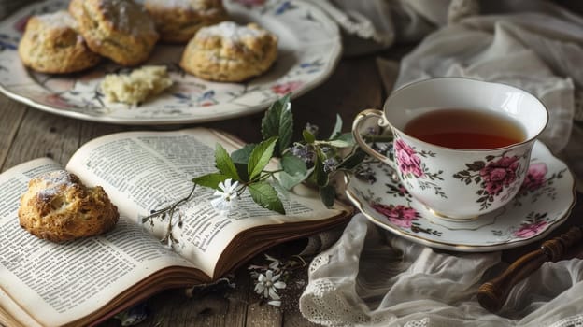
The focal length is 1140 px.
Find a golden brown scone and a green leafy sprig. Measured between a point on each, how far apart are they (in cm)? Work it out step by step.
Golden brown scone: pixel (65, 208), depth ≈ 70.0 cm
Green leafy sprig: pixel (290, 158), depth ≈ 74.9 cm
Offset across the image ≈ 14.2 cm
Depth offset = 74.9 - 70.0 = 4.9 cm
Total distance = √(offset across the image² + depth offset²) = √(14.2² + 4.9²) = 15.0 cm
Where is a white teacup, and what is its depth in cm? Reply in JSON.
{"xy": [453, 163], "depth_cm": 70.3}
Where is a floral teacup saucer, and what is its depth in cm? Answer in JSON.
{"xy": [481, 231], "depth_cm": 72.7}
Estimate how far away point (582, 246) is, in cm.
70.9
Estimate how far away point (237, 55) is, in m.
0.895
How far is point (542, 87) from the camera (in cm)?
90.2
